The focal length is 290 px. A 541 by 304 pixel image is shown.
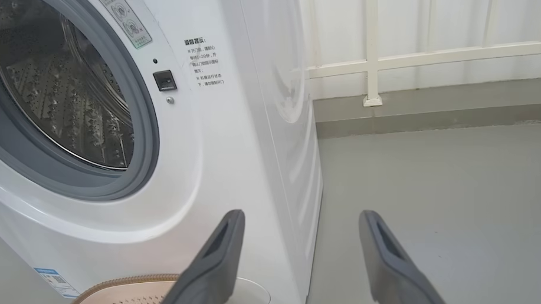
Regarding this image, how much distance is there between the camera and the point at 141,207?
1.464ft

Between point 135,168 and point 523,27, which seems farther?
point 523,27

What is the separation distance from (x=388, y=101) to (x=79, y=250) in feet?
3.249

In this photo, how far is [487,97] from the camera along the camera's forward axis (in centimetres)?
92.4

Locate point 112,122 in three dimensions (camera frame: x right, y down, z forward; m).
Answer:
(-0.332, -0.061, 0.641)

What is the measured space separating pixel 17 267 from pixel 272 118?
880 mm

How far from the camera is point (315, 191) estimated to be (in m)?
0.662

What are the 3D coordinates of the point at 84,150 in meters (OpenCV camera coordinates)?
(-0.334, -0.002, 0.542)

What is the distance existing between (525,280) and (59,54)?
3.187 ft

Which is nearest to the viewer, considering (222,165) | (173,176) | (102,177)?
(222,165)

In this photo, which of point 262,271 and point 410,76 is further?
point 410,76

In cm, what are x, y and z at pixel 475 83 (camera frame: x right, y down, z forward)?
(76.3, -25.7, 101.9)

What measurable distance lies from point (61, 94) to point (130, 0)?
415 mm

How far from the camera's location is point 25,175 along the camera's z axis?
18.14 inches

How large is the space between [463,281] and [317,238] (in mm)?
295

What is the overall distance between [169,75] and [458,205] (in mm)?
675

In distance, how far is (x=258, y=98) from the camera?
1.089 feet

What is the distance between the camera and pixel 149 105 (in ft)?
1.148

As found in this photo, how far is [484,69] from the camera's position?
0.993 metres

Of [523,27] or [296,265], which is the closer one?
[296,265]

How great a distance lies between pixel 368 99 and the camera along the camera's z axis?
39.26 inches

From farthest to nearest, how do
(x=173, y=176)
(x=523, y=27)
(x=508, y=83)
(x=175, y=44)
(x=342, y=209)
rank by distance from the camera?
(x=508, y=83) → (x=523, y=27) → (x=342, y=209) → (x=173, y=176) → (x=175, y=44)

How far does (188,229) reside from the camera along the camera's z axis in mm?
420
